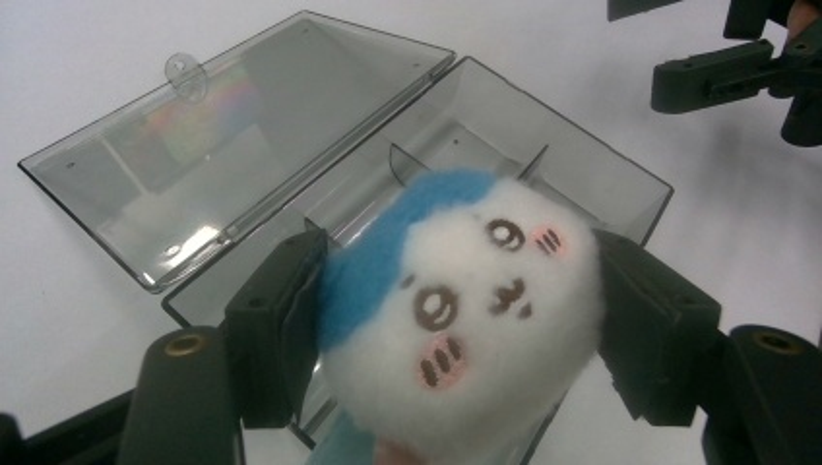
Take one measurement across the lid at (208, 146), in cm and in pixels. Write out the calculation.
Real size ≈ 20.6 cm
Edge pixels: (88, 229), (375, 31)
Size in pixels = √((375 - 88)² + (229 - 31)²) = 349 px
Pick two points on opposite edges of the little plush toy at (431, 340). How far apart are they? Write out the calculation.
Real size ≈ 5.6 cm
Edge pixels: (351, 414), (572, 214)
Size in pixels = √((572 - 351)² + (414 - 214)²) = 298 px
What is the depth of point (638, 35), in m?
0.339
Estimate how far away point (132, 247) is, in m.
0.189
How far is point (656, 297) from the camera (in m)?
0.068
